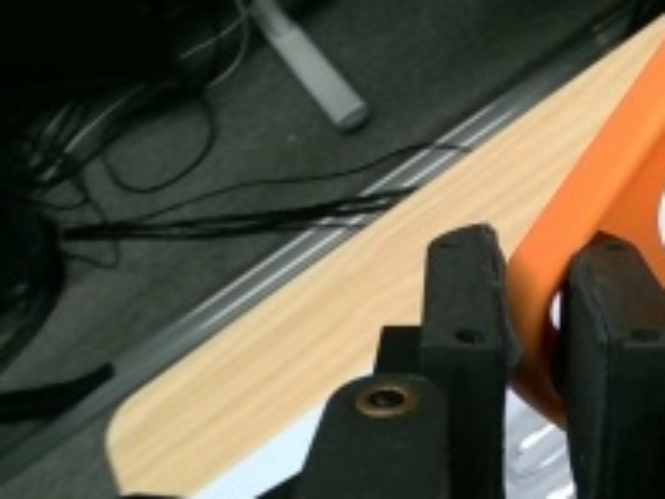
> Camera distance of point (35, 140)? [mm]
It's about 1870 mm away.
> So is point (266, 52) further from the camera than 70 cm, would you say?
Yes
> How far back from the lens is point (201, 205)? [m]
It's roughly 1.518 m from the lens.
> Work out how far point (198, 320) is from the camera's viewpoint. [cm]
About 135.1 cm.
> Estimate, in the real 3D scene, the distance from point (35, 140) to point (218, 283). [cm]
Just about 74.5 cm.
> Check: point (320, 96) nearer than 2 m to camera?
Yes
